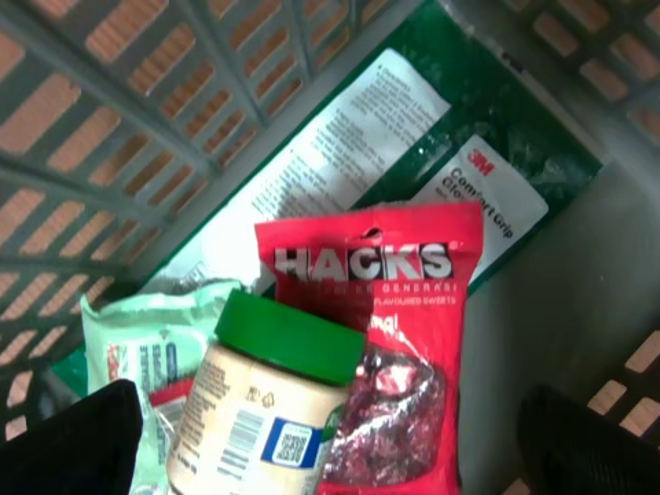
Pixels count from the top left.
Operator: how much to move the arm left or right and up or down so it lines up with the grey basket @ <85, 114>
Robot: Left: 7.2 centimetres and up: 4.9 centimetres.
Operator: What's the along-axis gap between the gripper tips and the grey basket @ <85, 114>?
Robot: 6.8 centimetres.
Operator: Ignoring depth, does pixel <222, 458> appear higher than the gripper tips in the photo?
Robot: No.
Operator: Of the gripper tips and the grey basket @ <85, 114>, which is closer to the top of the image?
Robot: The grey basket @ <85, 114>.
